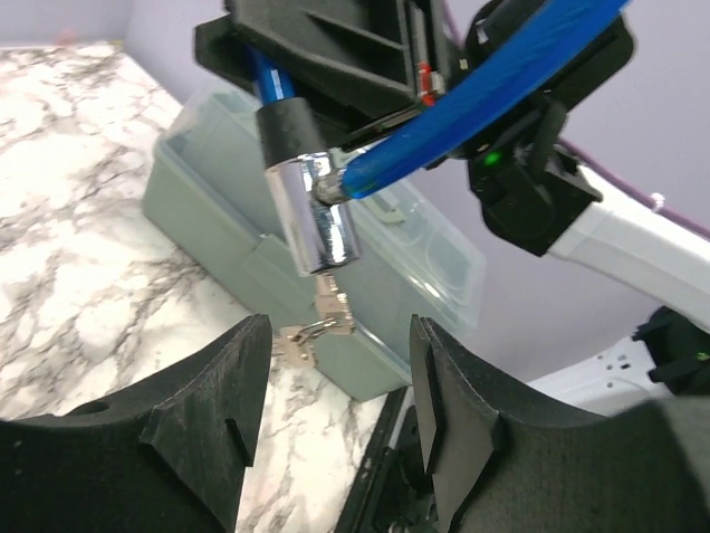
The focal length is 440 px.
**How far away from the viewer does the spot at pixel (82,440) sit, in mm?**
Its depth is about 49 mm.

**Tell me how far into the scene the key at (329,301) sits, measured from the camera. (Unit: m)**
Approximately 0.154 m.

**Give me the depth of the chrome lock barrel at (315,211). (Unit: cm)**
Depth: 14.4 cm.

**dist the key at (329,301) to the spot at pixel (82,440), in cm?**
Looks like 10.7 cm.

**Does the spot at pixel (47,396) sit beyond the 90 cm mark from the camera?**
No.

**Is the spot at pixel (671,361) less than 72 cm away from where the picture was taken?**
Yes.

